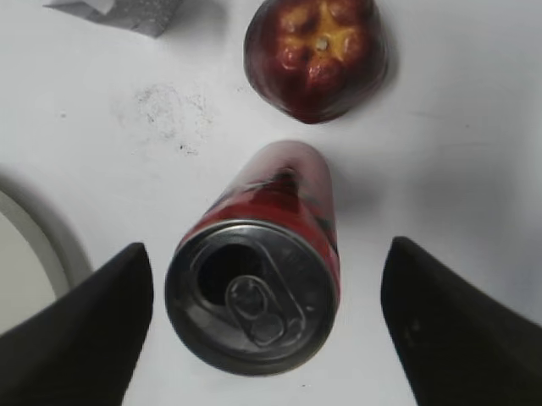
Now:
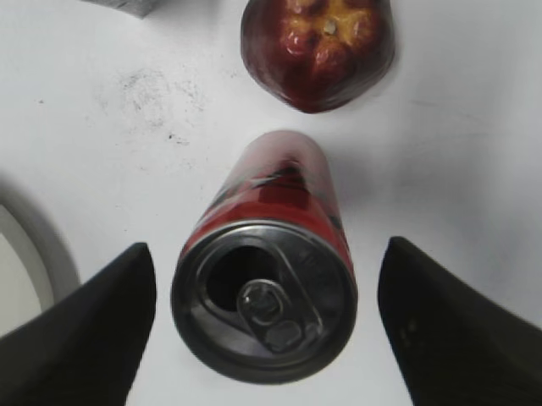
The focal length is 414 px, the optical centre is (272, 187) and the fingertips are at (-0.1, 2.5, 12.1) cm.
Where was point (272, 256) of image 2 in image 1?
[258, 253]
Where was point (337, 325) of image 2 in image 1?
[320, 320]
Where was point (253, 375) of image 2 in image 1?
[241, 367]
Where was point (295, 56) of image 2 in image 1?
[289, 70]
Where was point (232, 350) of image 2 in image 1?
[221, 343]
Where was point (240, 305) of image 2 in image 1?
[228, 300]
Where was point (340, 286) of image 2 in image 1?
[321, 283]
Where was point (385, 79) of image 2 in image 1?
[383, 92]
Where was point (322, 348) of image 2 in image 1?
[306, 342]
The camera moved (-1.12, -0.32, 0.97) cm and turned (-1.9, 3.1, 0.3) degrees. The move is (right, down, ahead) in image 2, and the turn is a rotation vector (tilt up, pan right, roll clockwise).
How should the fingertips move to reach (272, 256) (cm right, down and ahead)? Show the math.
Match in image 1: (258, 253)
Lens distortion: small
Corrected for the turn = (258, 253) rotated by (1.9, -3.1, -0.3) degrees = (236, 239)
Disparity in x = 236 - 272 = -36 px
Pixels from centre = 236 - 272 = -36 px
Depth = (focal length * move right - pixels from centre * move ahead) / disparity = (414 * (-1.12) - (-36) * 0.97) / (-36) = (-463.68 - (-34.92)) / (-36) = -428.76 / (-36) = 11.9 cm
Right of the camera = (x - centre x) * depth / focal length = (272 - 272) * 11.9 / 414 = 0.0 cm
Down from the camera = (y - centre y) * depth / focal length = (256 - 187) * 11.9 / 414 = 2.0 cm
Offset = (right, down, depth) - fingertips = (0.0, 2.0, 11.9) - (-0.1, 2.5, 12.1) = (0.1, -0.5, -0.2) cm
Would the fingertips close on that exact spot? yes
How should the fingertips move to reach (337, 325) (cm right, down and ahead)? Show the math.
Match in image 1: (320, 320)
Lens distortion: small
Corrected for the turn = (320, 320) rotated by (1.9, -3.1, -0.3) degrees = (298, 304)
Disparity in x = 298 - 337 = -39 px
Pixels from centre = 298 - 272 = 26 px
Depth = (focal length * move right - pixels from centre * move ahead) / disparity = (414 * (-1.12) - 26 * 0.97) / (-39) = (-463.68 - 25.22) / (-39) = -488.9 / (-39) = 12.5 cm
Right of the camera = (x - centre x) * depth / focal length = (337 - 272) * 12.5 / 414 = 2.0 cm
Down from the camera = (y - centre y) * depth / focal length = (325 - 187) * 12.5 / 414 = 4.2 cm
Offset = (right, down, depth) - fingertips = (2.0, 4.2, 12.5) - (-0.1, 2.5, 12.1) = (2.1, 1.7, 0.4) cm
Would the fingertips close on that exact spot? maybe
